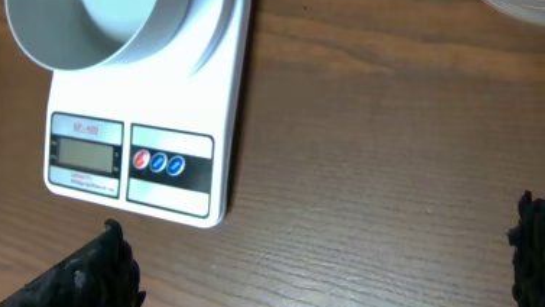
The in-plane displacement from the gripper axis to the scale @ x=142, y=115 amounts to 11.6cm to the left and 7.9cm down.
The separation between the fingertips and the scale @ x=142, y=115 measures 25.6cm.
